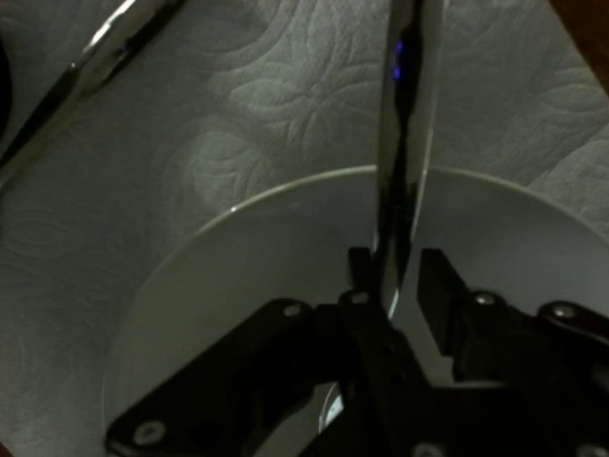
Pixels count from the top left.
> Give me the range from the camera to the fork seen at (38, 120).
About 170 millimeters
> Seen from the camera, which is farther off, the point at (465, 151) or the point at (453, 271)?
The point at (465, 151)
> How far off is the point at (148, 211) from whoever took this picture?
About 182 millimeters
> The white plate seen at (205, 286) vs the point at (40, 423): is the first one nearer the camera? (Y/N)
Y
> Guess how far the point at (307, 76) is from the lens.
About 163 millimeters
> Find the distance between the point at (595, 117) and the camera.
About 165 millimeters
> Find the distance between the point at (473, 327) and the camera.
About 115 millimeters
